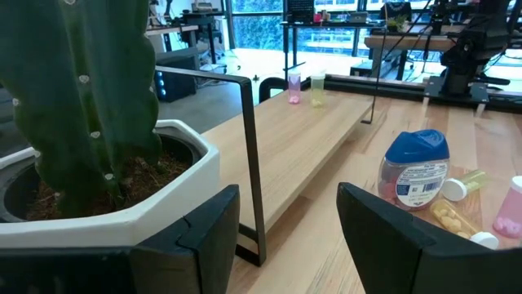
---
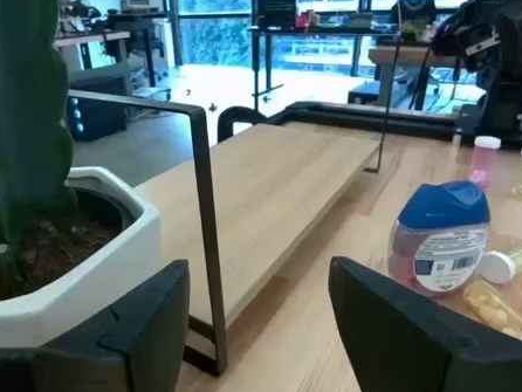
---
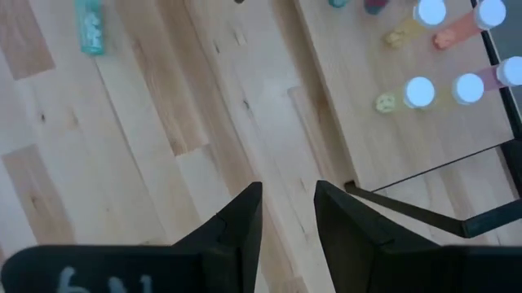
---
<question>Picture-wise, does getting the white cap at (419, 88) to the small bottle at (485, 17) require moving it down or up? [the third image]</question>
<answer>Up</answer>
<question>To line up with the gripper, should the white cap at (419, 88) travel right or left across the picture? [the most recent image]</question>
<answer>Left</answer>
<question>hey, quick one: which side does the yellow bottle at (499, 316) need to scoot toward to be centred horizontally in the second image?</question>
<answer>Left</answer>
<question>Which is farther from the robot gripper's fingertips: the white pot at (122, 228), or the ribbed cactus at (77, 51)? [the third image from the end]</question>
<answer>The ribbed cactus</answer>
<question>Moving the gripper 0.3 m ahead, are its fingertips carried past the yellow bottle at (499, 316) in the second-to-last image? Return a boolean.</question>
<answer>True</answer>
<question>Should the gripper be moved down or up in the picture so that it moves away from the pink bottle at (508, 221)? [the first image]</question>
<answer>Up</answer>
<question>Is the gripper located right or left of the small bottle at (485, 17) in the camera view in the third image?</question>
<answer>Left</answer>
